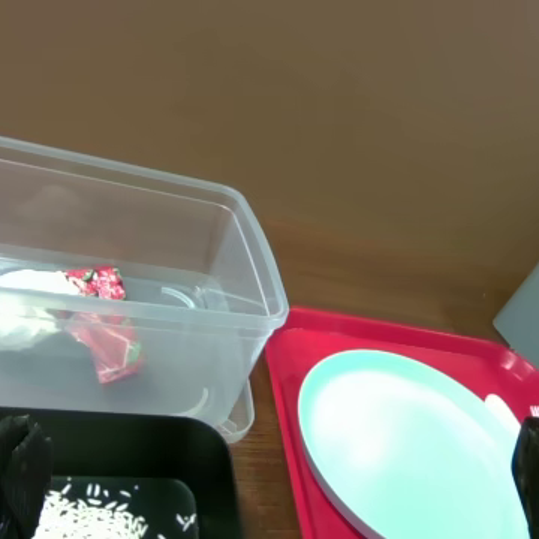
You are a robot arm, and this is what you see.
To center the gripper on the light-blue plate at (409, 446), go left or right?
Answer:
Right, that's it.
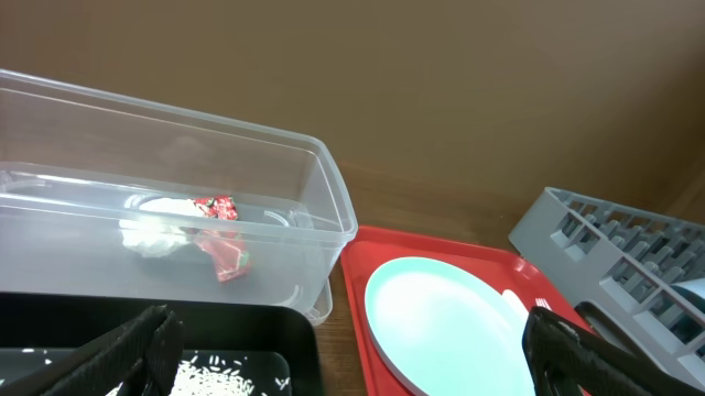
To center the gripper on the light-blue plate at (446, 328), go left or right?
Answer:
Right, that's it.
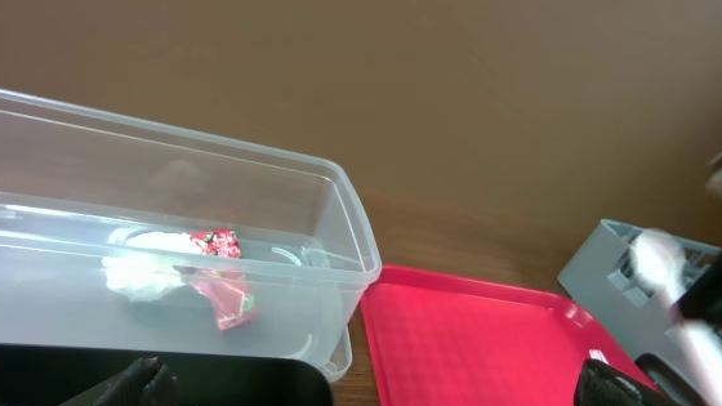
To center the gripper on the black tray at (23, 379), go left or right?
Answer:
Left, that's it.
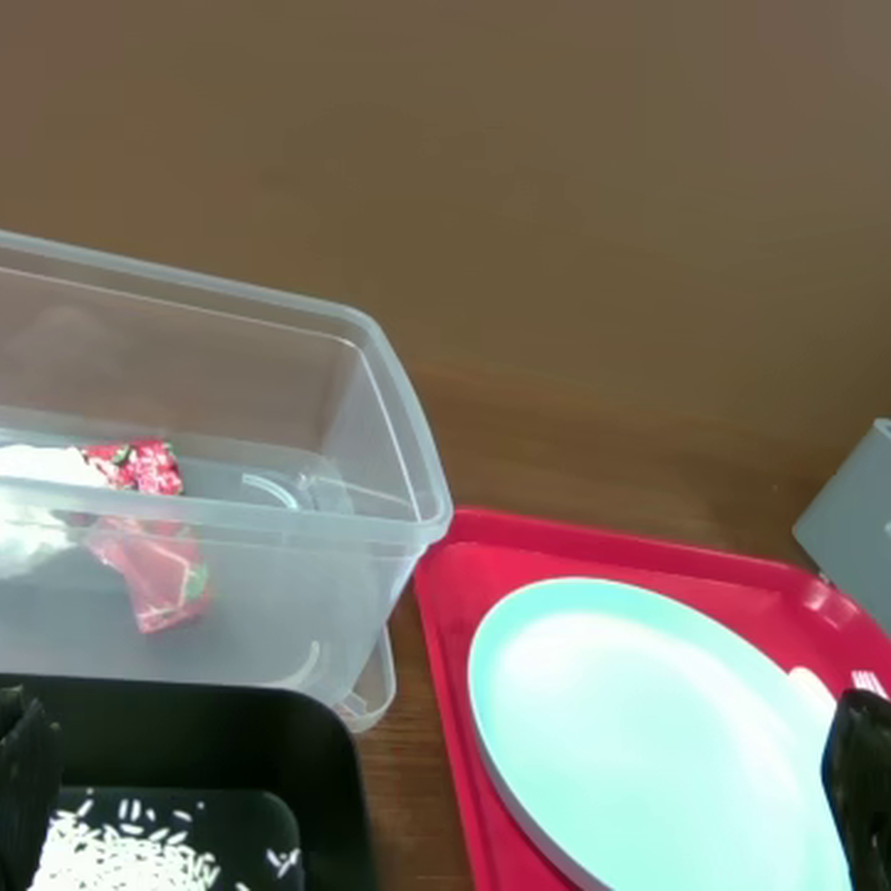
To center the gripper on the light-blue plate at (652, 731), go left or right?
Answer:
Right, that's it.
